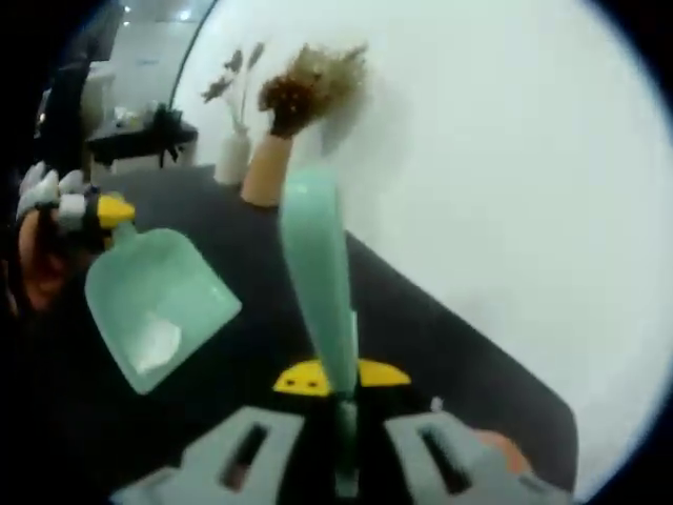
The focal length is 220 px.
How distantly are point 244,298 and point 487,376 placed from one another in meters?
0.361

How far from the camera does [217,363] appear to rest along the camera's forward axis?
0.152m

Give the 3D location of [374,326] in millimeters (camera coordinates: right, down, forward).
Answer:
(38, 92, 269)

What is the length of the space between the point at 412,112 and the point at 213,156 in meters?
0.843

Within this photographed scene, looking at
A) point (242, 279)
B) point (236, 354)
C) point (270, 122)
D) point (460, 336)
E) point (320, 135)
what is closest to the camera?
point (236, 354)

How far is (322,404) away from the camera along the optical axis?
0.226 feet

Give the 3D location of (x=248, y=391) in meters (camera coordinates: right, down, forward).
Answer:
(-0.080, 0.114, 0.145)

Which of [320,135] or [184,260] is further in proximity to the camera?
[320,135]

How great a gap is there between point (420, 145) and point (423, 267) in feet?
0.728

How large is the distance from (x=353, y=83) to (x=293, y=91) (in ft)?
0.375

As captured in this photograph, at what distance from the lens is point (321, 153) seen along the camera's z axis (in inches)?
18.16

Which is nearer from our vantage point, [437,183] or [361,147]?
[437,183]

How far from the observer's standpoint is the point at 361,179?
0.422m

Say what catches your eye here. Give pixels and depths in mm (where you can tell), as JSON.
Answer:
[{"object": "black desk", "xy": [421, 337], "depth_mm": 283}, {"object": "white wall", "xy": [505, 158], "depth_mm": 260}, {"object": "green dustpan", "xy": [158, 305], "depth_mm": 145}, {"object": "mint broom handle", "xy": [320, 284]}]

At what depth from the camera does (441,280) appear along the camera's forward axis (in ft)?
1.234

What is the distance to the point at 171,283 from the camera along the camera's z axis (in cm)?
16.5

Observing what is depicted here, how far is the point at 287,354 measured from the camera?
0.193m

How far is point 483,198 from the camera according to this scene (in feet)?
0.987
